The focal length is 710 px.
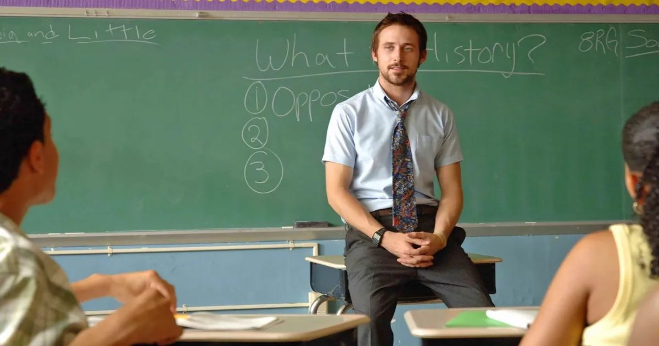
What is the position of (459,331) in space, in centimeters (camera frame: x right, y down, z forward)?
(28, 34, 152)

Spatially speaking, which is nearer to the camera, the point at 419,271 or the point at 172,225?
the point at 419,271

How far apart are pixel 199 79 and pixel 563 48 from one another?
1.96m

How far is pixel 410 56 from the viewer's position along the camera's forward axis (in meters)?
2.91

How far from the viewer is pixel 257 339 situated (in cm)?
145

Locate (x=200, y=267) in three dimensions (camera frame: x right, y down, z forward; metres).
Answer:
(-0.66, 0.48, 3.61)

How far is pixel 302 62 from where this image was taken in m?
3.69

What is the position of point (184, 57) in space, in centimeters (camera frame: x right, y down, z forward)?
(-74, -59, 362)

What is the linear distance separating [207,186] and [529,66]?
1833 mm

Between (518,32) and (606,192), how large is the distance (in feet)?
3.27

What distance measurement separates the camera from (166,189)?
358 centimetres

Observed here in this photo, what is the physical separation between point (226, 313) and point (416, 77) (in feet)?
5.20

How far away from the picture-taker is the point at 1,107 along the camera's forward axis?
1105mm

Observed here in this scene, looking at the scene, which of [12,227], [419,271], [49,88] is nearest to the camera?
[12,227]

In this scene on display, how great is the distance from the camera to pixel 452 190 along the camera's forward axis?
2.92 metres

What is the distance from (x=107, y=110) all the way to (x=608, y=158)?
2673 mm

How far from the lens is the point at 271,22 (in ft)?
12.1

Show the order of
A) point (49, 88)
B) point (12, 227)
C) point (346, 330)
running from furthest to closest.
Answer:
point (49, 88) → point (346, 330) → point (12, 227)

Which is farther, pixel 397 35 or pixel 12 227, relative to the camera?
pixel 397 35

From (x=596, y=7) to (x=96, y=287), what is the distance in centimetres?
326

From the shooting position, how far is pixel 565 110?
3.87 m

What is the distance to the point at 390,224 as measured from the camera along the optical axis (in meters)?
2.79

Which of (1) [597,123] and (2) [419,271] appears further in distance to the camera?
(1) [597,123]
